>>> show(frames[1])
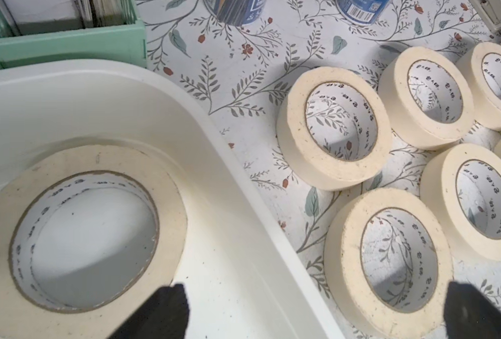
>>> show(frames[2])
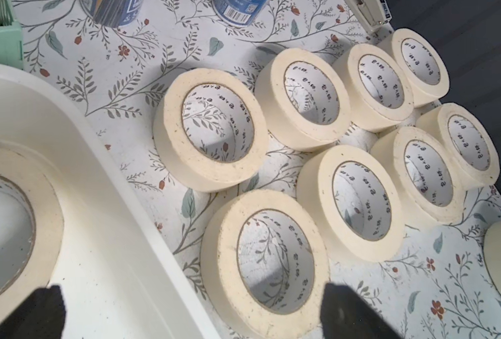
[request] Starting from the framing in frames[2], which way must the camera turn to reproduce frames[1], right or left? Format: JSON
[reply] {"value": "left"}
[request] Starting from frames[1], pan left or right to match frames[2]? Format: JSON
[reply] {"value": "right"}
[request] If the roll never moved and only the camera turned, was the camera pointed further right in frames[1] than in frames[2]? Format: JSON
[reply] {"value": "no"}
